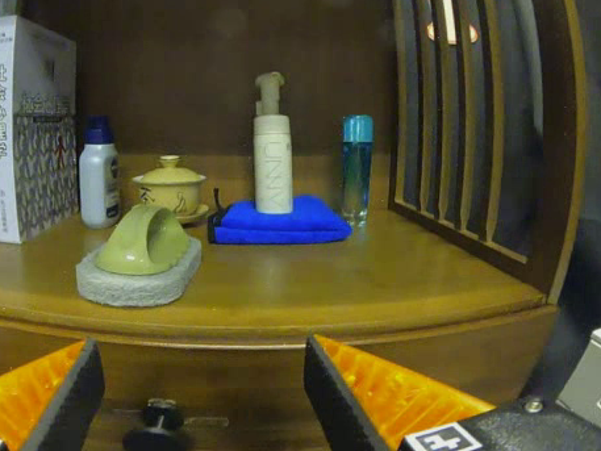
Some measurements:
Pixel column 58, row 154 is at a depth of 41.4 cm.
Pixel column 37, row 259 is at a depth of 31.1 cm.
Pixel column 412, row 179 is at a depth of 54.8 cm.
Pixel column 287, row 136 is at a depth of 48.2 cm.
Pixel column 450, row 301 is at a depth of 29.5 cm.
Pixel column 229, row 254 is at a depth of 37.6 cm.
